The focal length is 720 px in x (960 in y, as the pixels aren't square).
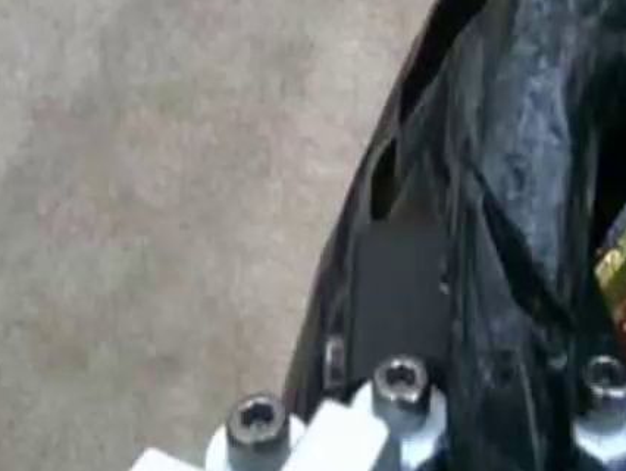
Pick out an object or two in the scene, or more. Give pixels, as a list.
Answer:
- liner (553, 125)

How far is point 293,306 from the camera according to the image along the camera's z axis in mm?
573

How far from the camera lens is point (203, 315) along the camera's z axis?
0.55 m

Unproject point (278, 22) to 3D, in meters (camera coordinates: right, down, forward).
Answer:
(-0.033, -0.162, 0.737)

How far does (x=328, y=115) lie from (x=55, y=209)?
0.25 m

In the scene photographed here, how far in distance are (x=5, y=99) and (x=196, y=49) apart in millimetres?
168

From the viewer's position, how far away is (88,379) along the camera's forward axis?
510mm

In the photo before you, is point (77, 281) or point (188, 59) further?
point (188, 59)

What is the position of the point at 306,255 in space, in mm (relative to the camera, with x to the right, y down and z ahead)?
(-3, 12, 598)

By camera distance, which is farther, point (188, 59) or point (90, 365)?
point (188, 59)

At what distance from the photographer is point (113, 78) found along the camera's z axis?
65.2cm

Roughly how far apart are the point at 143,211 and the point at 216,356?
0.377 feet

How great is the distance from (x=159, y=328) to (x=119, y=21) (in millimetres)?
258

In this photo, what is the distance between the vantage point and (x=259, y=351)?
54.7cm

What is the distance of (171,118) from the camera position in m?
0.64

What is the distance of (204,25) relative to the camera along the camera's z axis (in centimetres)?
71.0

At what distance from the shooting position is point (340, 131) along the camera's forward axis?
0.68 metres
